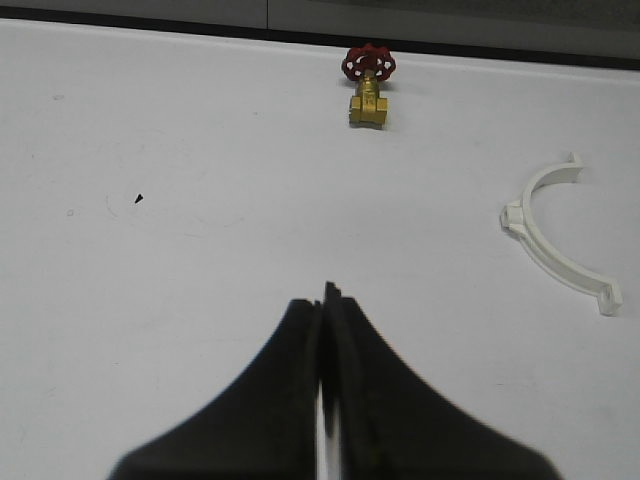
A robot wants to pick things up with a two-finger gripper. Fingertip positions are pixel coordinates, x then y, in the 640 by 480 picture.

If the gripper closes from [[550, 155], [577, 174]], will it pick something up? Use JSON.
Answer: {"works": false, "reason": "off_balance"}

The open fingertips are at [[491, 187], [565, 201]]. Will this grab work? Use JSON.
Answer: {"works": true}

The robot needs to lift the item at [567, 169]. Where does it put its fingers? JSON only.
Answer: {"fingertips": [[481, 217], [546, 228]]}

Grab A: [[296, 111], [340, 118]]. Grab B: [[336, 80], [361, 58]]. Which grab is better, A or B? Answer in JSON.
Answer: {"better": "B", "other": "misses"}

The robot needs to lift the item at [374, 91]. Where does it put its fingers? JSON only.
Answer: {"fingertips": [[345, 88], [389, 94]]}

